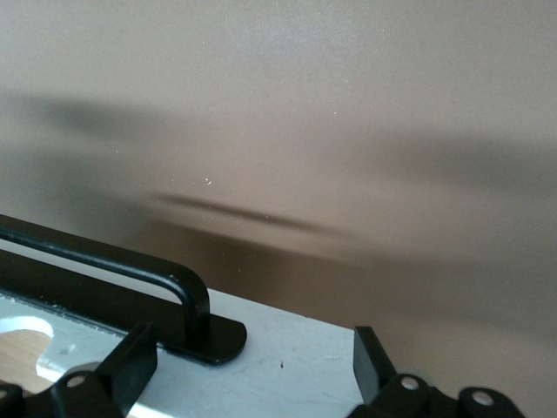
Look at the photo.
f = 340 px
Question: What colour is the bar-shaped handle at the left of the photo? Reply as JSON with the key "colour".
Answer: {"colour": "black"}

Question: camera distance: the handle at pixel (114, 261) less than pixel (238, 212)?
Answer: yep

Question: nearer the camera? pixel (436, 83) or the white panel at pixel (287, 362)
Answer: the white panel at pixel (287, 362)

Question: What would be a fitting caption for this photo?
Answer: A dark handle on a pale panel beside a dull, shiny surface.

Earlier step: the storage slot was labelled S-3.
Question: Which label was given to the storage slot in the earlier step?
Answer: The storage slot was labelled S-3.

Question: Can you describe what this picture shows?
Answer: A close-up view shows a black handle on a whitish panel, with black gripper parts along the bottom edge and a smooth, brownish-grey surface with blurry reflections behind.

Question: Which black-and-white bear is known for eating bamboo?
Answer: The giant panda

